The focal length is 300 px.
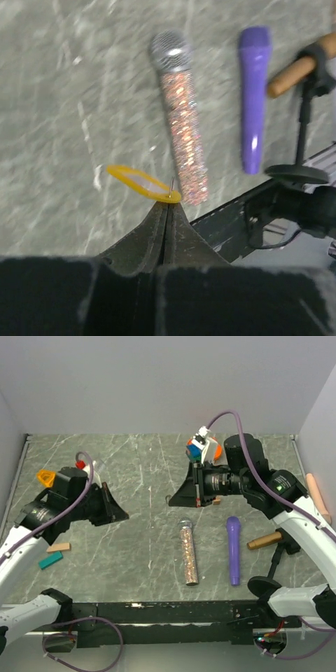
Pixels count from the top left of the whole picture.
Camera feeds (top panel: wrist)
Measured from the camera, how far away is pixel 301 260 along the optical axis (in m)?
0.725

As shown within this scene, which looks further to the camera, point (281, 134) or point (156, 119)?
point (281, 134)

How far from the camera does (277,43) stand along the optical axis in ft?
1.756

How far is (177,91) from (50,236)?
0.749 ft

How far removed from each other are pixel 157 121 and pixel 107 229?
0.155 m

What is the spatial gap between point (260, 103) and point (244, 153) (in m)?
0.088

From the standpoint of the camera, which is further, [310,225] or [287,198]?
[287,198]

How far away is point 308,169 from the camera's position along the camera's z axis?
0.517 meters

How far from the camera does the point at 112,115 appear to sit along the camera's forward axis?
36.9cm

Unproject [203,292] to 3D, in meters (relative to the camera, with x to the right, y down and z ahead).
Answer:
(0.004, 0.013, 0.032)

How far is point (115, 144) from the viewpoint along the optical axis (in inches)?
14.90

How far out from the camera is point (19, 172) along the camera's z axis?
31.9cm

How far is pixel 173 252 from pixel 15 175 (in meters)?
0.284

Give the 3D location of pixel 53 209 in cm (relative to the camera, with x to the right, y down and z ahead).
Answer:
(-12.9, 4.6, 34.6)

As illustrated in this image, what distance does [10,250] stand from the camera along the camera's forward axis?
327 millimetres

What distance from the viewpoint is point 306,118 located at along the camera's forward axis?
55.2cm

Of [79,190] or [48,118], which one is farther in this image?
[79,190]
